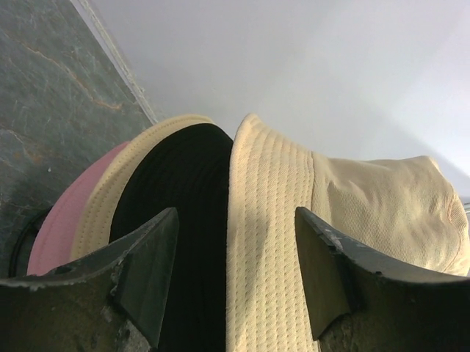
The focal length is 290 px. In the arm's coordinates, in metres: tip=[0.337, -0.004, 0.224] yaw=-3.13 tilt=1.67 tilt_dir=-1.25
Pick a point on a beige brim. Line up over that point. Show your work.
Beige brim: pixel (93, 229)
Going straight down, the gripper lands at: (227, 214)
Error right in the picture ≈ 0.003 m
Error up in the picture ≈ 0.027 m (measured parallel to the ground, though from here the point appears below the landing spot)
Picture right, in the arm's axes = (cos(yaw), sin(yaw)) = (cos(-3.13), sin(-3.13)) = (-1.000, -0.012)
Picture up, in the arm's axes = (-sin(yaw), cos(yaw)) = (0.012, -1.000)
Move = error right × picture right + error up × picture up = 0.003 × (-1.000, -0.012) + 0.027 × (0.012, -1.000) = (-0.003, -0.027) m
New position = tip + move = (0.337, -0.004) + (-0.003, -0.027) = (0.334, -0.031) m
Length of the move = √((-0.003)² + (-0.027)²) = 0.027 m
Lined up before moving (within 0.02 m)? 0.027 ≥ 0.02, so no
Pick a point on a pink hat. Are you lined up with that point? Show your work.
Pink hat: pixel (54, 240)
Going straight down, the gripper lands at: (227, 214)
Error right in the picture ≈ 0.004 m
Error up in the picture ≈ 0.030 m (measured parallel to the ground, though from here the point appears below the landing spot)
Picture right, in the arm's axes = (cos(yaw), sin(yaw)) = (cos(-3.13), sin(-3.13)) = (-1.000, -0.012)
Picture up, in the arm's axes = (-sin(yaw), cos(yaw)) = (0.012, -1.000)
Move = error right × picture right + error up × picture up = 0.004 × (-1.000, -0.012) + 0.030 × (0.012, -1.000) = (-0.004, -0.030) m
New position = tip + move = (0.337, -0.004) + (-0.004, -0.030) = (0.333, -0.034) m
Length of the move = √((-0.004)² + (-0.030)²) = 0.030 m
Lined up (within 0.02 m)? 0.030 ≥ 0.02, so no
